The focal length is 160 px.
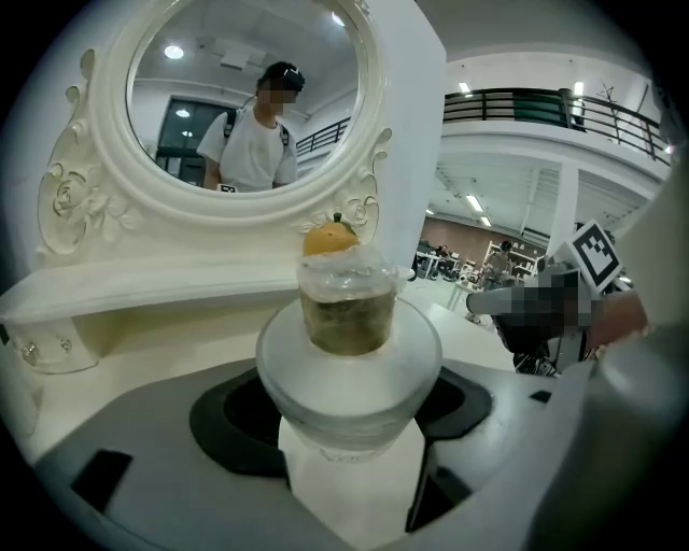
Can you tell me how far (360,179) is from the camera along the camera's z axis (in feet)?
1.033

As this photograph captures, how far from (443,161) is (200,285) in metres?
3.813

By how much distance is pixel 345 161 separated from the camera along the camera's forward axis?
0.271 meters

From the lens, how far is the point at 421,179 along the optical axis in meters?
0.522

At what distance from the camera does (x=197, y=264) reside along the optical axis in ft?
0.560

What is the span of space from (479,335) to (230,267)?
1.676 ft

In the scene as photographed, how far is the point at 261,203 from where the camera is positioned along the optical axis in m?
0.217

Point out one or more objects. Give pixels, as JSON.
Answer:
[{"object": "small frosted bottle", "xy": [348, 370]}]

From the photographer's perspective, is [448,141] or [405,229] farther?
[448,141]

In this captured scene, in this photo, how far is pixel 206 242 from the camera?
0.190 m

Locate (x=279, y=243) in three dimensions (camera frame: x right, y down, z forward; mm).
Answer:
(-114, -54, 267)

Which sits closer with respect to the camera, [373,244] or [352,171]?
[352,171]

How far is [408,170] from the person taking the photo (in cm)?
45.9

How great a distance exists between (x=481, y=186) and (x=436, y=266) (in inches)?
111.15

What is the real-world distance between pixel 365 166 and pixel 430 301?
1.324 ft

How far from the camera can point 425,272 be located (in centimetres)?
493.5

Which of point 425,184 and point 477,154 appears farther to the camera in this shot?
point 477,154

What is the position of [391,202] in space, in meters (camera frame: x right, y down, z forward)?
(0.141, -0.220, 0.462)
